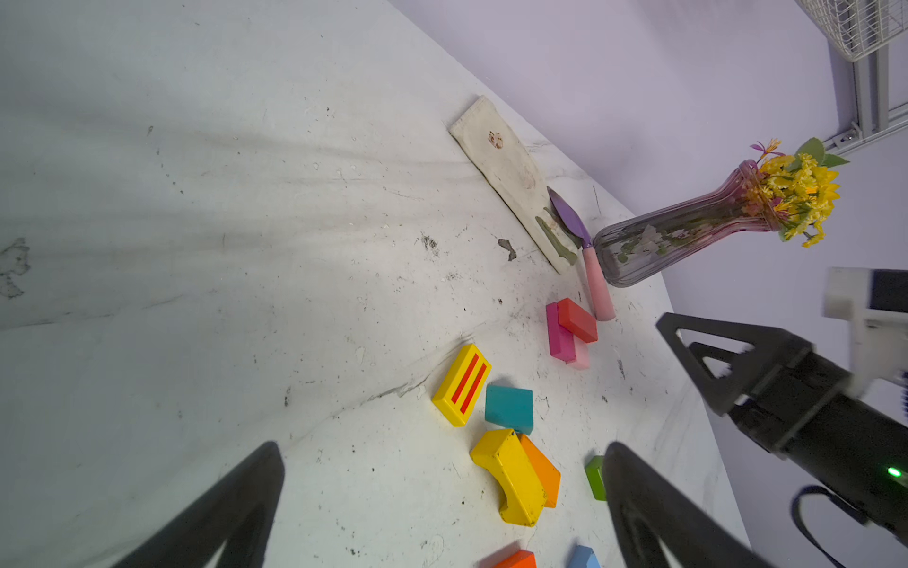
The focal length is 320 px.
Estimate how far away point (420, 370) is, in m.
0.252
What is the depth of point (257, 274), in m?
0.201
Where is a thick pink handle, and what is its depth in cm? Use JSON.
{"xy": [603, 306], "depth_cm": 46.0}
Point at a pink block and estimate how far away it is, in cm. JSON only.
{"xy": [563, 346], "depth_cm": 36.6}
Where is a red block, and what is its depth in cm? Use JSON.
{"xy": [575, 318], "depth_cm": 37.5}
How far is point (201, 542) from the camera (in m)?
0.065
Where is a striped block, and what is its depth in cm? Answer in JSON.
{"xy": [455, 399], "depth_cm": 24.5}
